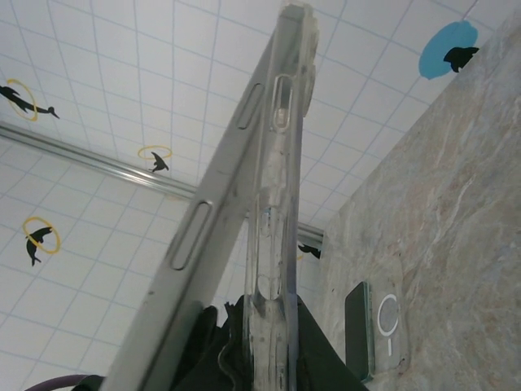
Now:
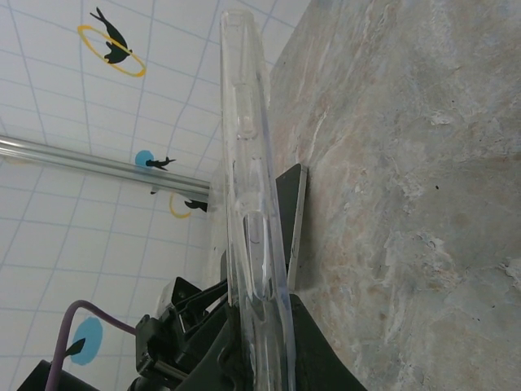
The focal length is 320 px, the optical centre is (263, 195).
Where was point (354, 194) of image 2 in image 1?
[509, 249]
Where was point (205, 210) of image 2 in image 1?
[317, 256]
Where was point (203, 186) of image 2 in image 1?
[317, 234]
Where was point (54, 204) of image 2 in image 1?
hidden
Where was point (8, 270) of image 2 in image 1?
hidden
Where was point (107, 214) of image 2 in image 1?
[234, 249]
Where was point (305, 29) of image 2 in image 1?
[443, 107]
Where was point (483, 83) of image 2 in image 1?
out of view
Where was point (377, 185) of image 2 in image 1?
out of view
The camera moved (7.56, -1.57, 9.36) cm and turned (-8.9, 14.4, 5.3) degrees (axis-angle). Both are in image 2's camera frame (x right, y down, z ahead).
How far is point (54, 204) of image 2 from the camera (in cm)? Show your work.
In image 1: hidden, so can't triangulate
Depth by eye ~ 68.9 cm
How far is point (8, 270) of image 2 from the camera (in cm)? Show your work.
In image 1: hidden, so can't triangulate
Depth by eye ~ 60.7 cm
